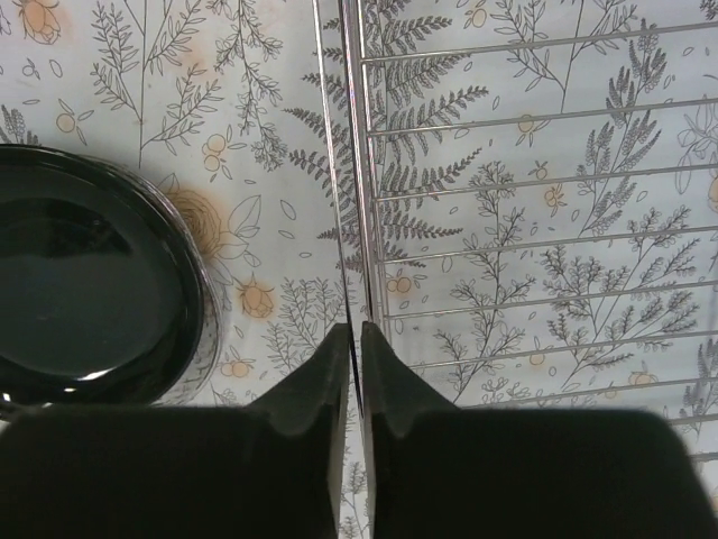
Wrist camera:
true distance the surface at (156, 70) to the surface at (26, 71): 0.06 m.
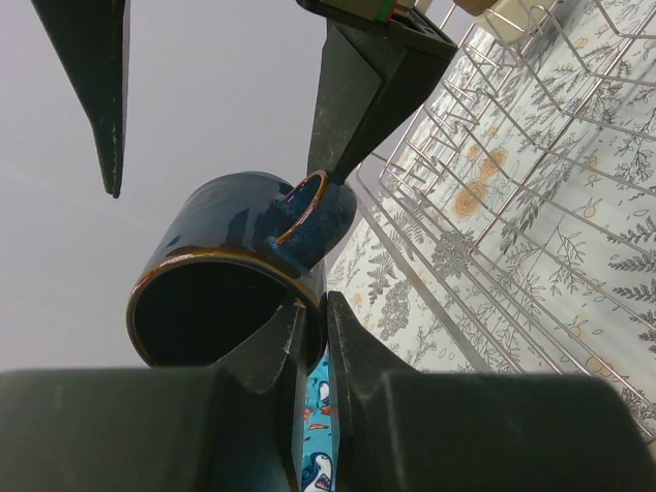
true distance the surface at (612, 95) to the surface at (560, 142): 0.05 m.
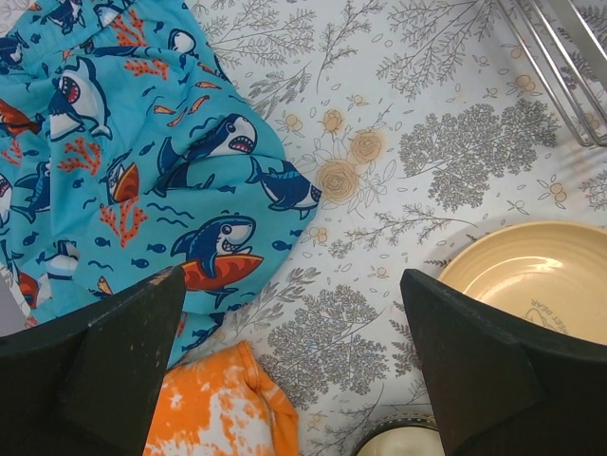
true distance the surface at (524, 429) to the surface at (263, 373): 0.29 m.
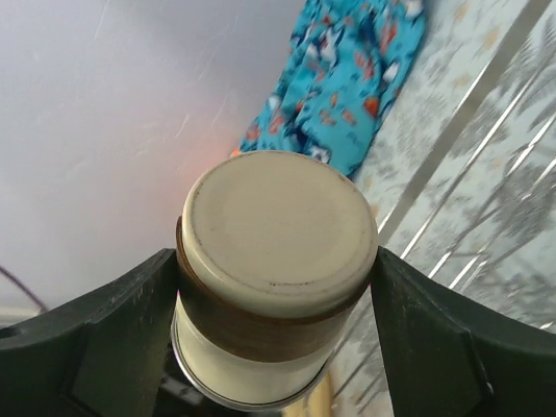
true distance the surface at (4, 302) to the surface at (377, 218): 0.92 m.
